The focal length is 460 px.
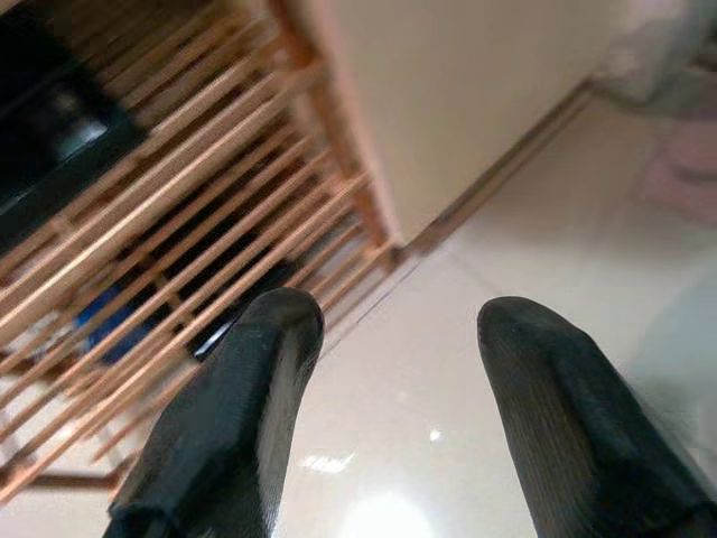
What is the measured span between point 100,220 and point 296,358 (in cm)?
40.8

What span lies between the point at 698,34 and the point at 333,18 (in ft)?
2.518

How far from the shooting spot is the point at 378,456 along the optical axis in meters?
0.712

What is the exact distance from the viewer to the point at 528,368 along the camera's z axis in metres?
0.078

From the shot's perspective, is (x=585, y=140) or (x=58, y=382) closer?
(x=58, y=382)

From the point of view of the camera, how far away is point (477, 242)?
2.775 feet

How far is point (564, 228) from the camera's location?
83.8 centimetres

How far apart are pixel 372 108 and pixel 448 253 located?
1.310ft

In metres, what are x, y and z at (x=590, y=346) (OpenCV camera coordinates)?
(0.036, 0.012, 0.072)

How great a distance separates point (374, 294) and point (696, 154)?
2.080 ft

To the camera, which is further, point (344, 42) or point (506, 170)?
point (506, 170)

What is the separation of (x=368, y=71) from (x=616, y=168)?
615 millimetres

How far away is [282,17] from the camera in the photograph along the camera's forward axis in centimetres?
41.7

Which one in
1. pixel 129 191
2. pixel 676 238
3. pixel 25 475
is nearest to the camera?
pixel 129 191

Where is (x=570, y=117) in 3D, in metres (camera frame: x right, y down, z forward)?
(0.407, -0.299, 0.896)

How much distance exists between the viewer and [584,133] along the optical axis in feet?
2.908

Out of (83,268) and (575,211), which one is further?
(575,211)

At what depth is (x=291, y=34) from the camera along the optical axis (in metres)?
0.425

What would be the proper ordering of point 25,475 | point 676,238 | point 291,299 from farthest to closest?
point 676,238, point 25,475, point 291,299

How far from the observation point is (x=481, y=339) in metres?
0.104

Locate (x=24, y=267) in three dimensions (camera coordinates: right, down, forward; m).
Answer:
(-0.324, -0.002, 0.434)

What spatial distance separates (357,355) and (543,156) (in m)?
0.522

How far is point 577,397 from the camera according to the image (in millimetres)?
64
